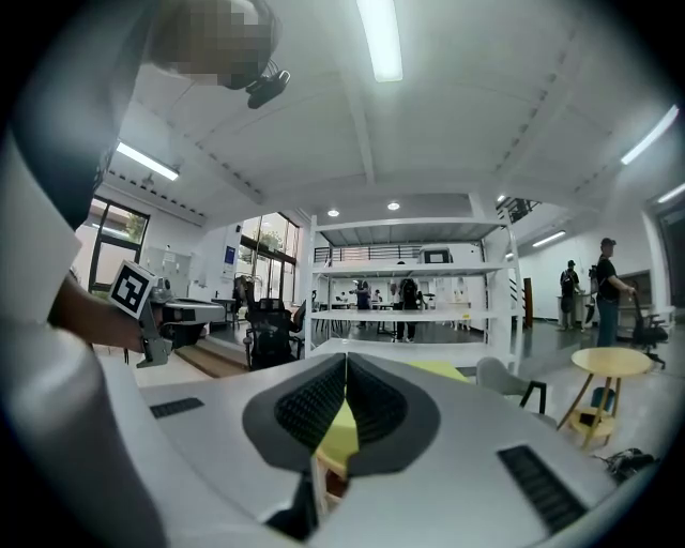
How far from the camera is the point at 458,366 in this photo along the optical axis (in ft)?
3.50

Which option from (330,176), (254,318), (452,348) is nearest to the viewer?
(452,348)

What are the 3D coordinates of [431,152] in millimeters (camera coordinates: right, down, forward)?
(1080, -1546, 1605)

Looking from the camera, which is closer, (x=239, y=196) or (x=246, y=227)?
(x=239, y=196)

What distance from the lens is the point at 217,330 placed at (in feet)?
11.10

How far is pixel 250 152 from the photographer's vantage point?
5.345ft

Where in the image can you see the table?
(340, 437)

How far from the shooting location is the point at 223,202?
2666 mm

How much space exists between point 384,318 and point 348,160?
1991 mm

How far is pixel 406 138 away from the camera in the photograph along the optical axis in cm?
146.7

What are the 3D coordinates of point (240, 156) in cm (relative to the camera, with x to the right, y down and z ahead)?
(-141.9, -159.6, 165.8)

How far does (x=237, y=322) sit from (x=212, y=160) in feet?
14.00

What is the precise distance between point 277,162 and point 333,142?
32.73 inches

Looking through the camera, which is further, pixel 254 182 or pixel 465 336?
pixel 465 336

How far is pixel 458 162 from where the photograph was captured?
65.19 inches

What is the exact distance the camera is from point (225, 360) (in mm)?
2100

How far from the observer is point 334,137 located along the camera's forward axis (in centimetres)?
152.6

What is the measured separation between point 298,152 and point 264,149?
42.9cm
